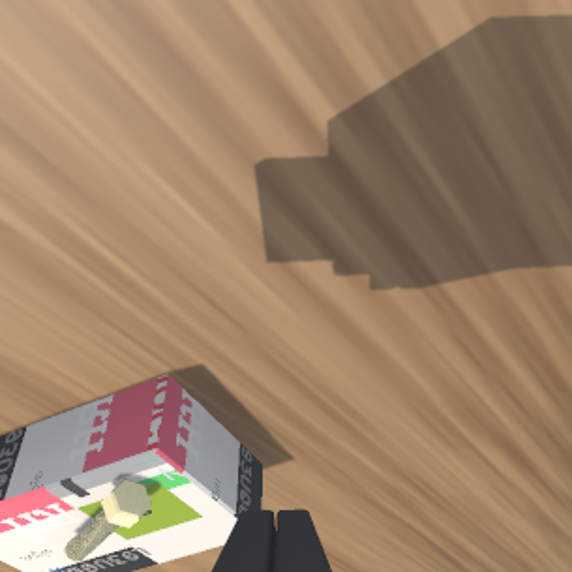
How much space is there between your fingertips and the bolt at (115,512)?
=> roughly 2.3 inches
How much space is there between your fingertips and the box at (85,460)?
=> roughly 2.8 inches
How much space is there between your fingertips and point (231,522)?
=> roughly 2.8 inches
